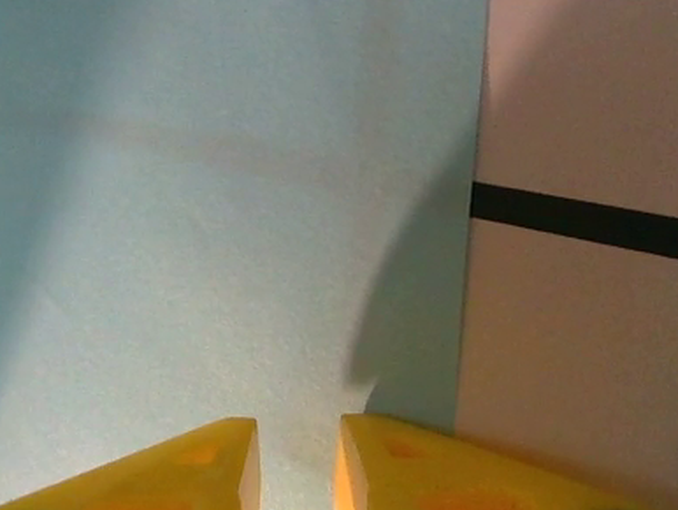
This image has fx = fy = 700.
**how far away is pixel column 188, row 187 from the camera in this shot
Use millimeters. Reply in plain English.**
The depth is 95 millimetres.

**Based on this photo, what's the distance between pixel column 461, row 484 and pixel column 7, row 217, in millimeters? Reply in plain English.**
It's about 88 millimetres.

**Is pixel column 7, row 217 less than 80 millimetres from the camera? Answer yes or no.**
No.

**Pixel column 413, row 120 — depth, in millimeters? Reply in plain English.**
It's 77 millimetres away.

